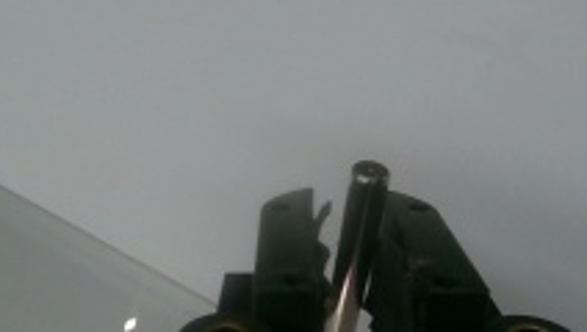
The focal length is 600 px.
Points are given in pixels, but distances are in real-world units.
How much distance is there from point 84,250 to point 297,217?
0.107 meters

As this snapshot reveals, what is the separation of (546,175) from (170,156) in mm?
111

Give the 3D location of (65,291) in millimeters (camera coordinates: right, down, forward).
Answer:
(-66, 37, 171)

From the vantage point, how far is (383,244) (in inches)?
3.52

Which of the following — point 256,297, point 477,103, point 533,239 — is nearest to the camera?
point 256,297

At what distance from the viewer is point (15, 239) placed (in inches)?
7.34

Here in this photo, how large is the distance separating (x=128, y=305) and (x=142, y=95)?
8.0cm

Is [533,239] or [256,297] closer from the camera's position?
[256,297]

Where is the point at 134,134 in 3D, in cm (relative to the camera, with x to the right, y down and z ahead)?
(-5.3, -1.0, 20.2)

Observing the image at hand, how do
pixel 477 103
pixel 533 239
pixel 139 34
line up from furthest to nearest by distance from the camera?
pixel 139 34 → pixel 477 103 → pixel 533 239

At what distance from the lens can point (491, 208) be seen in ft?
0.515

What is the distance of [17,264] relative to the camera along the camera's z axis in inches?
7.10

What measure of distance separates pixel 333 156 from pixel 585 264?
7.3 centimetres

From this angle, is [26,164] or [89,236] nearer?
[89,236]

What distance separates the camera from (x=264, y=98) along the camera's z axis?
198 mm

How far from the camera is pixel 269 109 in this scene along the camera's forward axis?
0.195m

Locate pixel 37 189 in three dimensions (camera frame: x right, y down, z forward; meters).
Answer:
(-0.085, 0.008, 0.197)

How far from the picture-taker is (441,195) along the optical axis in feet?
0.534

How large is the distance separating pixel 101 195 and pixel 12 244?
0.032 m

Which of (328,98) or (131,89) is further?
(131,89)

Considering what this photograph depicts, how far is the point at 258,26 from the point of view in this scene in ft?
0.721

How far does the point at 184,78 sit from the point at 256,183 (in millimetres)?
56

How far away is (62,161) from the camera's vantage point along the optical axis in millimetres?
202
